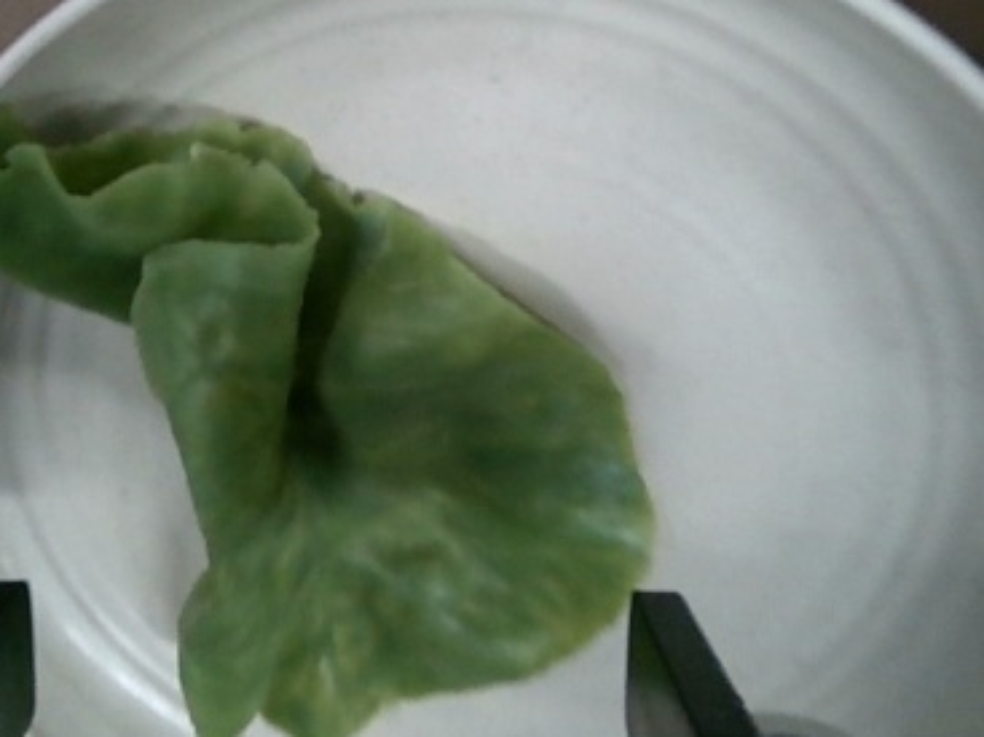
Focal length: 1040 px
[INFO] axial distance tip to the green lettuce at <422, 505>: 9 mm
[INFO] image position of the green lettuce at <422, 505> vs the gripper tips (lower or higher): Higher
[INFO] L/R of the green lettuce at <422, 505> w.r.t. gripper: Right
